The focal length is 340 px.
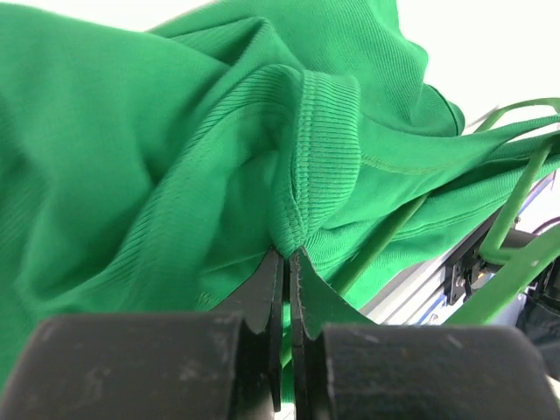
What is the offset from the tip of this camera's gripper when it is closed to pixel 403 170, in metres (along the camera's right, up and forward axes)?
(0.061, 0.040, 0.028)

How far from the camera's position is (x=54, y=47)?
0.307ft

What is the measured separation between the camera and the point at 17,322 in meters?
0.099

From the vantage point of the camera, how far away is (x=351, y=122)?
5.49 inches

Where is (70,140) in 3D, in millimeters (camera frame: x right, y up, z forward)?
(-61, 20, 97)

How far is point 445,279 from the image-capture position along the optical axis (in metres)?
0.398

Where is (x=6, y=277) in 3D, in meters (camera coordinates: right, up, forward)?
(-0.080, -0.019, 0.097)

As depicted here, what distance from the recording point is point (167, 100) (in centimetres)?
11.7

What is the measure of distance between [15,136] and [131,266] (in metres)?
0.048

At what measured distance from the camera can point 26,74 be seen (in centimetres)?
9.2

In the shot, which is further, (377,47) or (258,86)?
(377,47)

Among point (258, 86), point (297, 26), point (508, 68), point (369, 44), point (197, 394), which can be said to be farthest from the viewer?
point (508, 68)

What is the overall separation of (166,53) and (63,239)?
0.068m

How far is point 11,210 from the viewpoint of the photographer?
9.6cm

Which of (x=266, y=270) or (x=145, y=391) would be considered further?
(x=266, y=270)

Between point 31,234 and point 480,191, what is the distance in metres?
0.232

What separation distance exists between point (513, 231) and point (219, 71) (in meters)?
0.426

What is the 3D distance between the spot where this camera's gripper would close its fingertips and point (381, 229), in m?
0.079

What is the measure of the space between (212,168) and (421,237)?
160 mm

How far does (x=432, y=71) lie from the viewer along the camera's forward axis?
0.847ft

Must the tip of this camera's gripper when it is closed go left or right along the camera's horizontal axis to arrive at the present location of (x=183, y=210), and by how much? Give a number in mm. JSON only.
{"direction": "left", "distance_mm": 35}

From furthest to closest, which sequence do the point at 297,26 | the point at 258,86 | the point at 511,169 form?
the point at 511,169, the point at 297,26, the point at 258,86

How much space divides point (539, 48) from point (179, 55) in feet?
1.510

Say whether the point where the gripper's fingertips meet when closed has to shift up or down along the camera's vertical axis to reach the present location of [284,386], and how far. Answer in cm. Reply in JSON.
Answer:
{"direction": "down", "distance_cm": 4.3}

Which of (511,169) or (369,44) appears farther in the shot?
(511,169)

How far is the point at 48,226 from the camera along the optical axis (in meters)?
0.097

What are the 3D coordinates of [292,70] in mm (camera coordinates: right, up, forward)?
(3, 56, 136)
